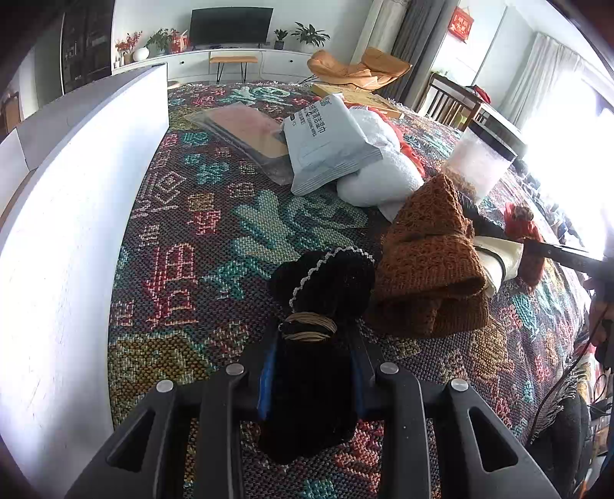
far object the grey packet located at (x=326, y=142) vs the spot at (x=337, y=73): spot at (x=337, y=73)
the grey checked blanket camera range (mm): not in the image
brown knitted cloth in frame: YES
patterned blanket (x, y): (x=215, y=230)
